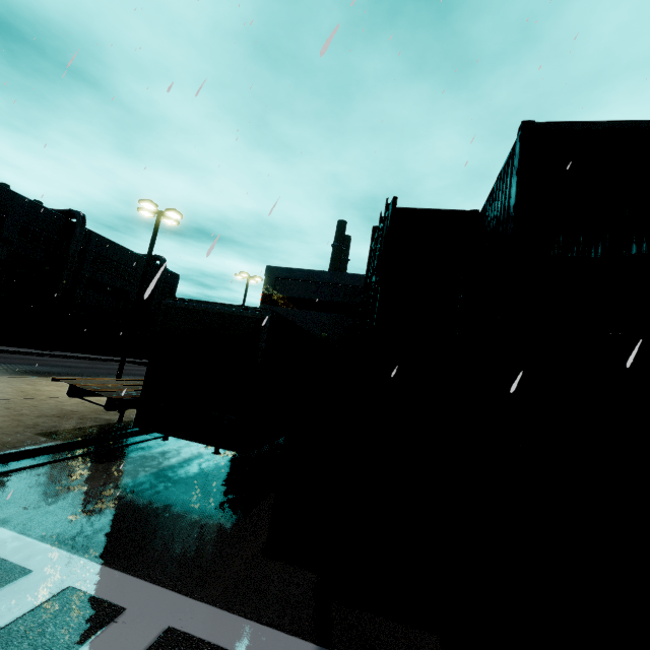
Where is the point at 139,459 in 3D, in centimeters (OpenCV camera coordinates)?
(-483, 351, 848)

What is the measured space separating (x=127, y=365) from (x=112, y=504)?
3742cm

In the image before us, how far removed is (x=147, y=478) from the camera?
736 centimetres

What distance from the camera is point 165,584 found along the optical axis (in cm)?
418

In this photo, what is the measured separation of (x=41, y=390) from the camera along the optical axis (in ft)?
45.2

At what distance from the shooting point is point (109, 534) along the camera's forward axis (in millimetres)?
5055

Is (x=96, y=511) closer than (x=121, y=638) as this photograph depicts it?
No

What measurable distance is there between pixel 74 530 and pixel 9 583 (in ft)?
4.11

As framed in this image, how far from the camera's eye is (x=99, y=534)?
5.01 metres

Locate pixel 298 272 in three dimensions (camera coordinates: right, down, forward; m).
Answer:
(-2.27, -4.41, 27.39)

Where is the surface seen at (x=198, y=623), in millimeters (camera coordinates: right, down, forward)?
(-1429, 3370, 3674)

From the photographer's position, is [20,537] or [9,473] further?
[9,473]

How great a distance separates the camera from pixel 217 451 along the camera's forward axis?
392 inches

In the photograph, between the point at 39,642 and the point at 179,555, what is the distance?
6.04 ft

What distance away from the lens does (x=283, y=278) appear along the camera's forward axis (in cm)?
2777

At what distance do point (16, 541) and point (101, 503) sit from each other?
4.84 ft

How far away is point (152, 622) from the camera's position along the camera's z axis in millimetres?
3586

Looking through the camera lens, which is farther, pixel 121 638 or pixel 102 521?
pixel 102 521

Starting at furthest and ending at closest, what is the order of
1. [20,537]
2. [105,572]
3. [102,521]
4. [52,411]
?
1. [52,411]
2. [102,521]
3. [20,537]
4. [105,572]

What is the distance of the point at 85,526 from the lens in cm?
516

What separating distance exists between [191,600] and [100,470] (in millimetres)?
4848

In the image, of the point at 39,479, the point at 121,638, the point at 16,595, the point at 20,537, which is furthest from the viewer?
the point at 39,479

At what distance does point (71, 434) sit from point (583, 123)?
13.5 meters
